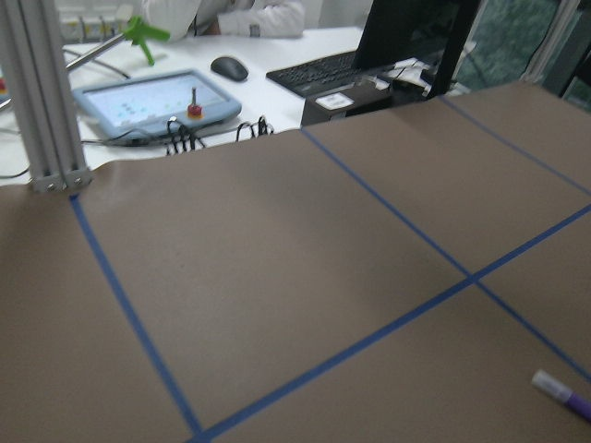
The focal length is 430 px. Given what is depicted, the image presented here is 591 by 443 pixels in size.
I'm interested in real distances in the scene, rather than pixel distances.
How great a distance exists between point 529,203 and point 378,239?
0.32 meters

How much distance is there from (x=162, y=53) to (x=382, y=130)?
0.69 meters

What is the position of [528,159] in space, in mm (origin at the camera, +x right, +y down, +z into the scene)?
(461, -127, 846)

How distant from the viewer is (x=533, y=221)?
693 mm

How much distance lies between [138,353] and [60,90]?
0.30 m

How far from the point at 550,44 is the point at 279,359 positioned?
111.6 cm

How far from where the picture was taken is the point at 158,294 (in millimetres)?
466

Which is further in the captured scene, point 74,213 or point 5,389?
point 74,213

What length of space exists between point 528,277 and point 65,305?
1.894 feet

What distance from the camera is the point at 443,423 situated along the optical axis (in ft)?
1.36

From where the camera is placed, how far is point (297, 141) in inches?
29.42

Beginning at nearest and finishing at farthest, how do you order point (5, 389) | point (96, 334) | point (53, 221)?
point (5, 389) < point (96, 334) < point (53, 221)

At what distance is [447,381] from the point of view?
1.473 ft

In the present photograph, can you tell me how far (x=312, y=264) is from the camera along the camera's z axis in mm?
539

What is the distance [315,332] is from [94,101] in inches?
27.67

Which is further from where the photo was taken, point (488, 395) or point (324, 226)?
point (324, 226)

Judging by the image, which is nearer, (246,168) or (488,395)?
(488,395)

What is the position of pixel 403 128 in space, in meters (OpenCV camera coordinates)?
(0.213, -0.188, 0.850)

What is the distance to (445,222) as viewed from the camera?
2.127 ft

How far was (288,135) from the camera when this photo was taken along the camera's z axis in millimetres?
757

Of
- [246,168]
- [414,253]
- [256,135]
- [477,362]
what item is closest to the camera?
[477,362]

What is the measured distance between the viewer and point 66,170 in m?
0.54

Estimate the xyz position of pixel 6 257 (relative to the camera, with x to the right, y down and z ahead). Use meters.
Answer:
(-0.316, 0.037, 0.466)
